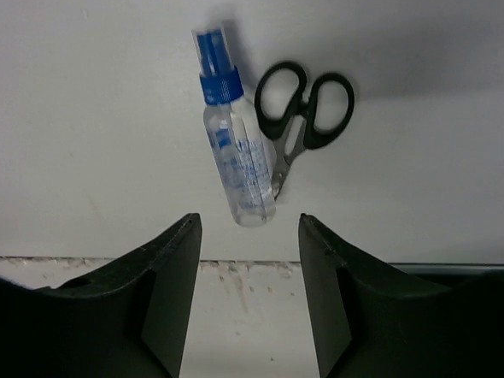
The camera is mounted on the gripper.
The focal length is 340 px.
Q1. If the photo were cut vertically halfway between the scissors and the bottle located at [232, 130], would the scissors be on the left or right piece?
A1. Right.

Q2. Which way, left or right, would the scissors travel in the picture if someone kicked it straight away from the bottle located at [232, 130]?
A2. Right.

